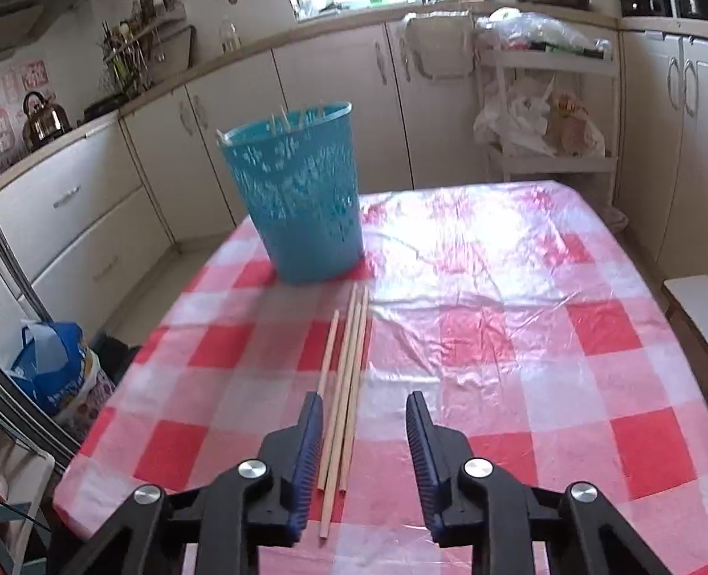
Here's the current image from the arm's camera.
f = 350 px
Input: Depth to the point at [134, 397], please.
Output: It's roughly 266 millimeters from the lens.
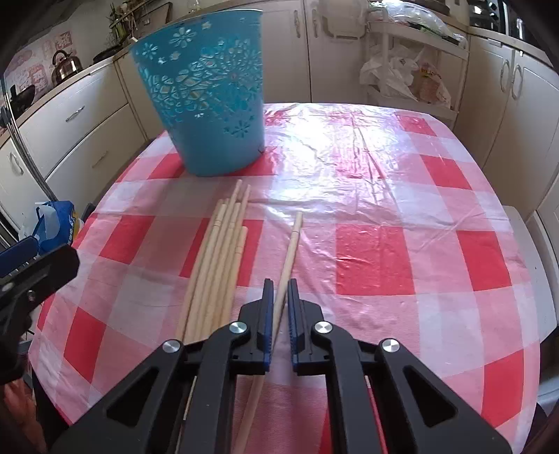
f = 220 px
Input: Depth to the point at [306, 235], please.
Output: It's roughly 156 millimeters from the lens.
